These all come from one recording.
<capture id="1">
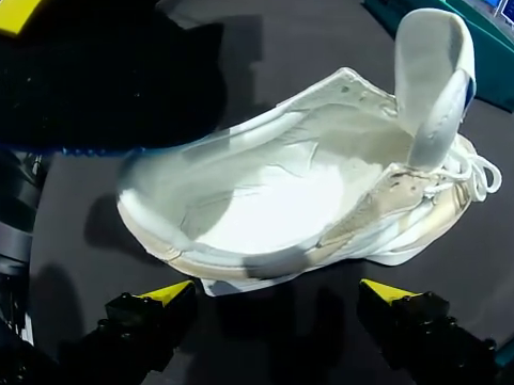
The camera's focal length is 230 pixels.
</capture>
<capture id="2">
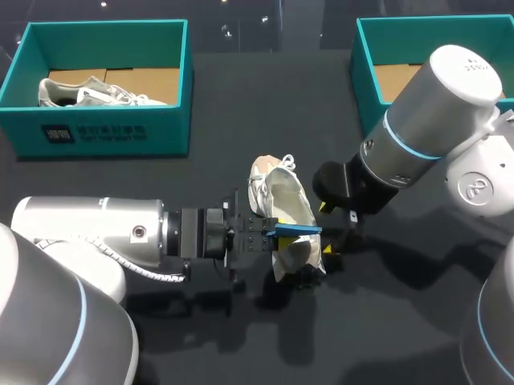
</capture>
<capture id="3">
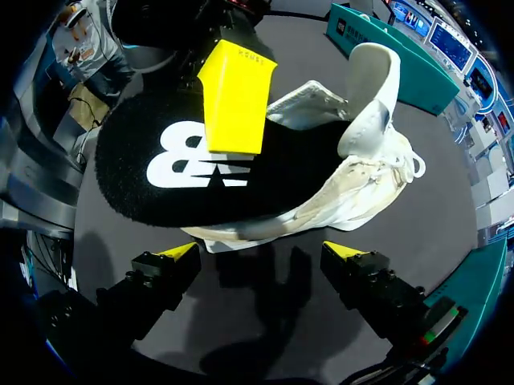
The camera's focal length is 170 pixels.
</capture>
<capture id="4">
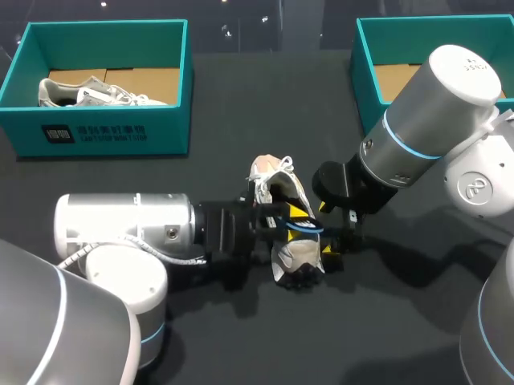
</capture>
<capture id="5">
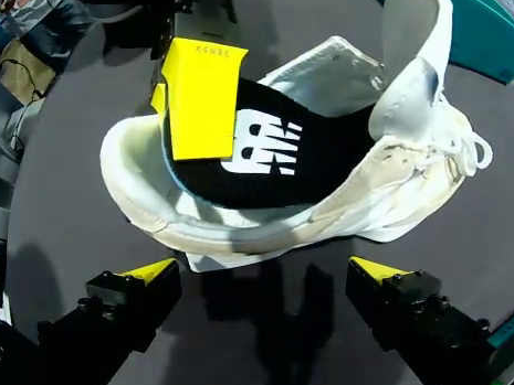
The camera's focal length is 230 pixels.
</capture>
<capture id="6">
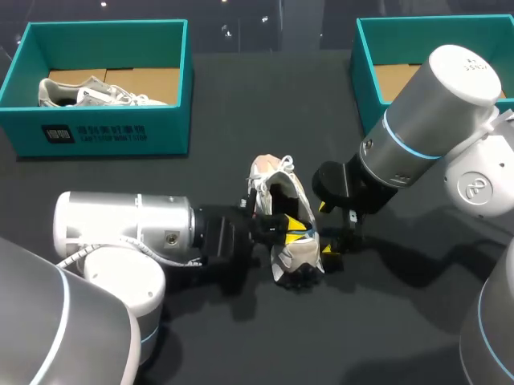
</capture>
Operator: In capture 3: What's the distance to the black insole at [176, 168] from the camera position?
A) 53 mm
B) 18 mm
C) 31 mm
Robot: A
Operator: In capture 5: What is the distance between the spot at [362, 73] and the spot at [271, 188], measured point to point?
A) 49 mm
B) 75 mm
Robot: B
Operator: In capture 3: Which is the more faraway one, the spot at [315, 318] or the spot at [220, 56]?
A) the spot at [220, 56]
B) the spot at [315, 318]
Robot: B
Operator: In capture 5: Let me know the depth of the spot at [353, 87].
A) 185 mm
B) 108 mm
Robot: B
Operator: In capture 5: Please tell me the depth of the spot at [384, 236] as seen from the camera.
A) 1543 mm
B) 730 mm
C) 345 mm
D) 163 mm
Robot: D
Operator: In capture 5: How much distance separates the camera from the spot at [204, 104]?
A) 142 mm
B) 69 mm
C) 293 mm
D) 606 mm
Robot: B
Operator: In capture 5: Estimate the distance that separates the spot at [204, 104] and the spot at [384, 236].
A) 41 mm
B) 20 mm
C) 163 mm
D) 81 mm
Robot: C
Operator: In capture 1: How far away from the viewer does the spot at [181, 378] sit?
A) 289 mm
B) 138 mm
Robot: B
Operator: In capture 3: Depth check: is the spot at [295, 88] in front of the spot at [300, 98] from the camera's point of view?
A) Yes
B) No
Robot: B
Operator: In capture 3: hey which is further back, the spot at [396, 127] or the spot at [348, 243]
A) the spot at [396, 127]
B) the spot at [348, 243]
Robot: A
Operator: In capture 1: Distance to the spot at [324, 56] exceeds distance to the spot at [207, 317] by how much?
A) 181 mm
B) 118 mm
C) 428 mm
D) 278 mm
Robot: B
